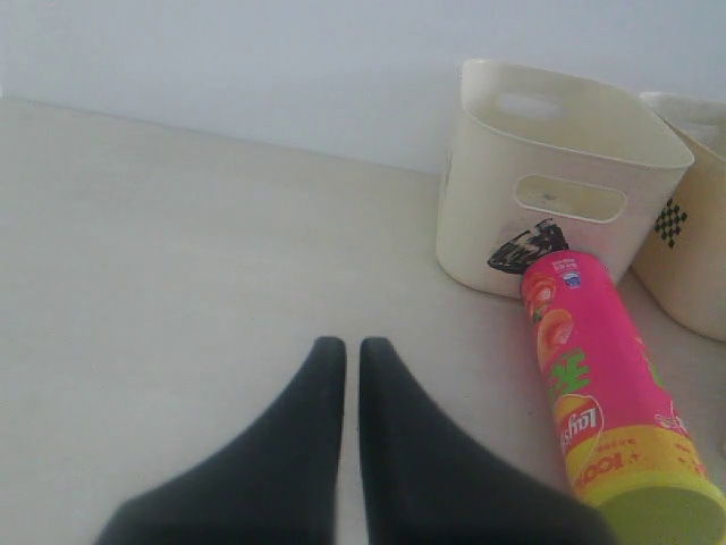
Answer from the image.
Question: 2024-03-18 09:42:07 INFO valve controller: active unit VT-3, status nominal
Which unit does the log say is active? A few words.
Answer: Unit VT-3

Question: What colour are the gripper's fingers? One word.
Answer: Black

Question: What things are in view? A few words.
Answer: Two bins, a chip tube, a dark crinkled item, gripper fingers

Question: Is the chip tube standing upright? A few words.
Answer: No, it's lying on its side

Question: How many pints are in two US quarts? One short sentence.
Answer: There are four pints in two US quarts.

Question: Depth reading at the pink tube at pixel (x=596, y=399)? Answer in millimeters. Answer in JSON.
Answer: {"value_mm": 312}

